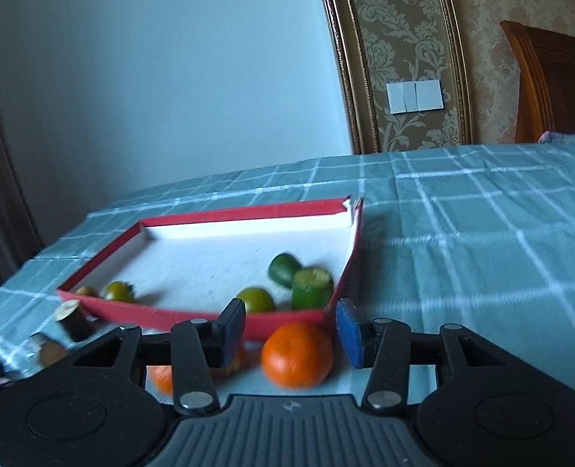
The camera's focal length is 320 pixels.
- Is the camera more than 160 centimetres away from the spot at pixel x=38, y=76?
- Nope
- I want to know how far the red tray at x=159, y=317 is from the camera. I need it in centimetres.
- 24.8 centimetres
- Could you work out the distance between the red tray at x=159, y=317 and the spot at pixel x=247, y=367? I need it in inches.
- 3.5 inches
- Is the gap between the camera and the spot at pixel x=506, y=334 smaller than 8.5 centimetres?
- Nope
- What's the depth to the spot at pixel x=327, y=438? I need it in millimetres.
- 47 millimetres
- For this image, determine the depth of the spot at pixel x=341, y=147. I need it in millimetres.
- 955 millimetres
